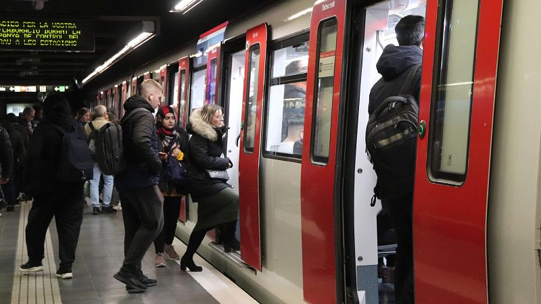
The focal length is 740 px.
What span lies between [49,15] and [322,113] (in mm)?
7905

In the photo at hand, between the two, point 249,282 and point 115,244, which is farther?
point 115,244

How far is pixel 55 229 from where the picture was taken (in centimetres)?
1005

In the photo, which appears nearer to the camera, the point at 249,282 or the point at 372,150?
the point at 372,150

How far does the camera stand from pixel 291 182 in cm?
530

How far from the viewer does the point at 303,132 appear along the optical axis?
4945 millimetres

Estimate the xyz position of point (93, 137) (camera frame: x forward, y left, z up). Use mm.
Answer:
(10359, 2467, 203)

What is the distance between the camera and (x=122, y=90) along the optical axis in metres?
16.9

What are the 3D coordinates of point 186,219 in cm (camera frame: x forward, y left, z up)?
(911, 103, -83)

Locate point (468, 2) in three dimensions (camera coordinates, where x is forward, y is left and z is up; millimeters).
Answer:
(3027, -806, 611)

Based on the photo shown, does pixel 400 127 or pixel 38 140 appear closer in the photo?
pixel 400 127

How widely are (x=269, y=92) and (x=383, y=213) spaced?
1783 mm

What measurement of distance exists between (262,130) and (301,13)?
1.10 metres

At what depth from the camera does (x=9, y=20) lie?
36.9 feet

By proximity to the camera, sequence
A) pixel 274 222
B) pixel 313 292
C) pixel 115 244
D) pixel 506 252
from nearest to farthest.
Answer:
pixel 506 252, pixel 313 292, pixel 274 222, pixel 115 244

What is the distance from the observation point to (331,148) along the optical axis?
14.6 feet

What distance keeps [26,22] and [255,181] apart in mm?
6724

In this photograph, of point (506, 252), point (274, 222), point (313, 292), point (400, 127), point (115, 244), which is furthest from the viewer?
point (115, 244)

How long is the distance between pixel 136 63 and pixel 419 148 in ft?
38.3

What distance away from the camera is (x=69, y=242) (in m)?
6.71

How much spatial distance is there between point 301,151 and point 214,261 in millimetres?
2662

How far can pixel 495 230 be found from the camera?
280 cm

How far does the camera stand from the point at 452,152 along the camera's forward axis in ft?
10.1
